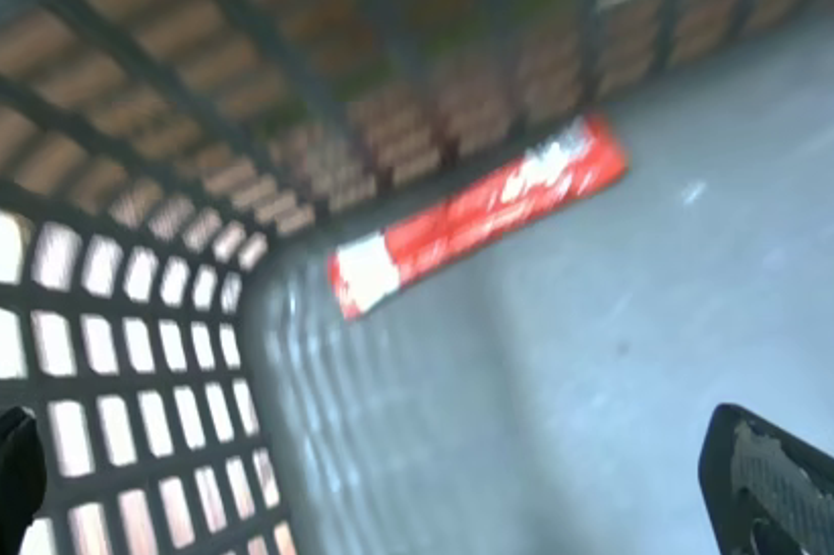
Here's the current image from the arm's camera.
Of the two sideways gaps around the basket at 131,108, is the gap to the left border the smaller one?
yes

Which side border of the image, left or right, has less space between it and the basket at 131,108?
left

